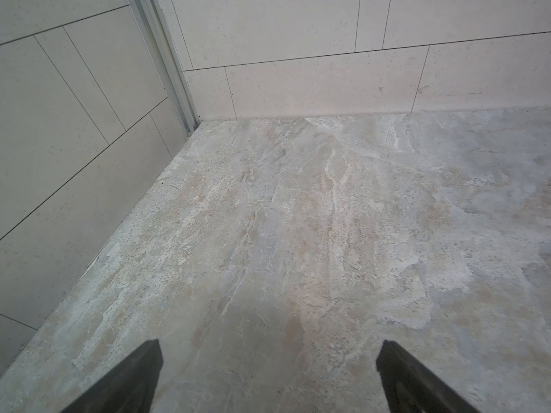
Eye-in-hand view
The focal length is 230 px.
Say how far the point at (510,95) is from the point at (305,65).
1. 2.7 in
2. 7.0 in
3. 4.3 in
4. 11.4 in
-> 4.
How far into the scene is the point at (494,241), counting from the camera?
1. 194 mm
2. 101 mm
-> 1.
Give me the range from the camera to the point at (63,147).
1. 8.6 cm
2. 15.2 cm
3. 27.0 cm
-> 3.
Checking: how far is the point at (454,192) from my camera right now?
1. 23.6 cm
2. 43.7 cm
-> 1.
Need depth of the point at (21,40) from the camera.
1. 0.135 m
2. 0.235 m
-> 2.
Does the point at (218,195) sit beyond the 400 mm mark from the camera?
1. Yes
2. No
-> 2.
